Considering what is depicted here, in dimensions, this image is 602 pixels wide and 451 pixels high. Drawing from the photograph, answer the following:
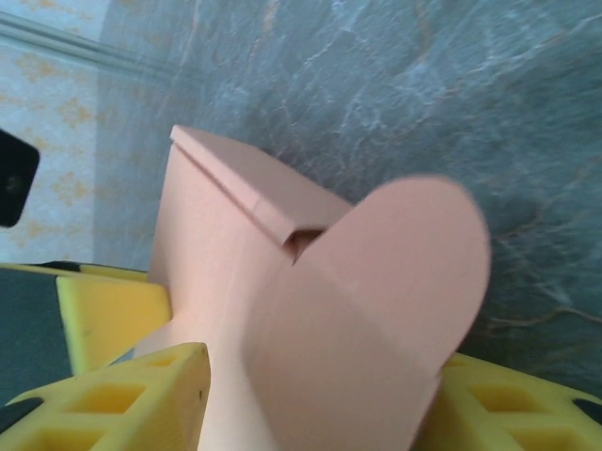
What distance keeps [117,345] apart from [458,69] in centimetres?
13.9

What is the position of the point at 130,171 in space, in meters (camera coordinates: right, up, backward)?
(-0.190, 0.056, -0.398)

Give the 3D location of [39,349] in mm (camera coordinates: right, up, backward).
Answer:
(-86, -41, -118)

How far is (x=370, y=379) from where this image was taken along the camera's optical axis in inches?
2.51

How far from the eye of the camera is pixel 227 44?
0.215 m

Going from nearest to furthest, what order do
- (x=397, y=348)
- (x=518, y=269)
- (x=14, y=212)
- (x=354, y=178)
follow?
1. (x=397, y=348)
2. (x=518, y=269)
3. (x=354, y=178)
4. (x=14, y=212)

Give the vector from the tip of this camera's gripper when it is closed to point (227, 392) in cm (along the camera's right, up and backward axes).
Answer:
(-2.3, -1.4, -1.2)

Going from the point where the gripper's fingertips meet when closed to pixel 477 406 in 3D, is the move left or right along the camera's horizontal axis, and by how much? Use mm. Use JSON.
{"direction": "right", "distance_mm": 29}

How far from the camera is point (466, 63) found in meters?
0.095

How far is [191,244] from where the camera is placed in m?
0.132

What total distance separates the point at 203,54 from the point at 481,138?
0.685 ft

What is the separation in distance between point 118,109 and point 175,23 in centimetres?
22.7

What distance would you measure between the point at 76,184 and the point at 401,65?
0.654m

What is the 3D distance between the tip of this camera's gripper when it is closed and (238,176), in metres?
0.053

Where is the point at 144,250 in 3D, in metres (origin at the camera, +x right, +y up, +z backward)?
(-0.147, -0.026, -0.336)

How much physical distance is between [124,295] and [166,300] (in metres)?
0.017

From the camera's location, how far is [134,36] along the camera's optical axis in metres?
0.420

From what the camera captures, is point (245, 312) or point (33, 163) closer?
point (245, 312)

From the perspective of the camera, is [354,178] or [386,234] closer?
[386,234]

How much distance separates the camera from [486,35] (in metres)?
0.091

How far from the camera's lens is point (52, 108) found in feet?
2.046

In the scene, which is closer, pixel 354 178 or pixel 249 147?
pixel 354 178

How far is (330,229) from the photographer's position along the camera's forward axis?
0.250 feet

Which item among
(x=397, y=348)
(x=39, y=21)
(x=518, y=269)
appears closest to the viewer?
(x=397, y=348)

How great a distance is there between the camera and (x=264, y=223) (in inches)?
3.61

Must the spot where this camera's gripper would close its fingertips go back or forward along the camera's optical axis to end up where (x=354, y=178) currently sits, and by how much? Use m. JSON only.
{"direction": "forward", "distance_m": 0.033}

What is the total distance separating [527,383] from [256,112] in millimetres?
157
